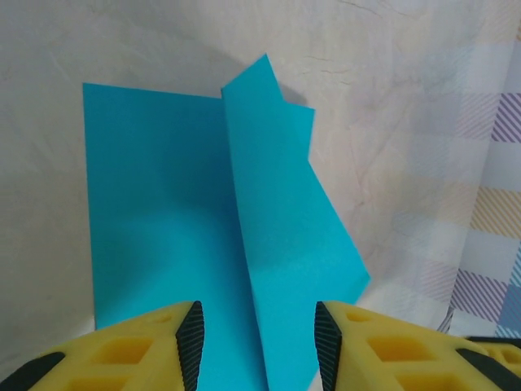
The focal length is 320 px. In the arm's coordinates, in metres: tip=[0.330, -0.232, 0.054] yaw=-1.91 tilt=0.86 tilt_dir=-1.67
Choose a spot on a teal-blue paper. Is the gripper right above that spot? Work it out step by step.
Teal-blue paper: at (171, 243)
Going straight down, the gripper lands at: (187, 278)
Offset right in the image: about -0.006 m
Offset up in the image: about 0.016 m
Image right, in the arm's axes = (cos(yaw), sin(yaw)) = (cos(-1.91), sin(-1.91)) = (-0.333, -0.943)
Image up, in the arm's axes = (-sin(yaw), cos(yaw)) = (0.943, -0.333)
Move = offset right * image right + offset up * image up = -0.006 * (-0.333, -0.943) + 0.016 * (0.943, -0.333) = (0.017, 0.000) m
New position = tip + move = (0.330, -0.232) + (0.017, 0.000) = (0.347, -0.232) m
Distance to move = sqrt(0.017^2 + 0.000^2) = 0.017 m
Lined up (within 0.02 m)? 0.017 < 0.02, so yes
